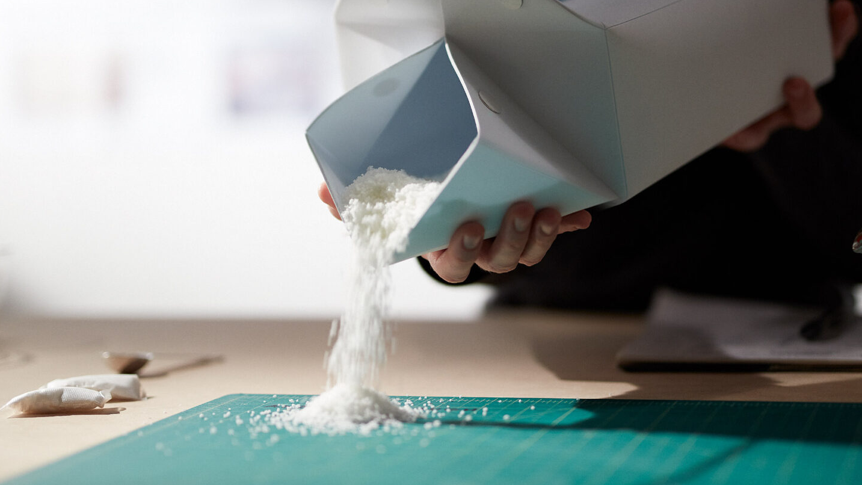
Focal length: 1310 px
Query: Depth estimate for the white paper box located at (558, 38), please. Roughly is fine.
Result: about 60 cm
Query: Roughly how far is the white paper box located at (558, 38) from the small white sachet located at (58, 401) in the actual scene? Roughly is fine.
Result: about 29 cm
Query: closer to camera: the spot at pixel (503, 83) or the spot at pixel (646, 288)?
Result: the spot at pixel (503, 83)
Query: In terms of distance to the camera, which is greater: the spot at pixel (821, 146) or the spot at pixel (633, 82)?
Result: the spot at pixel (821, 146)
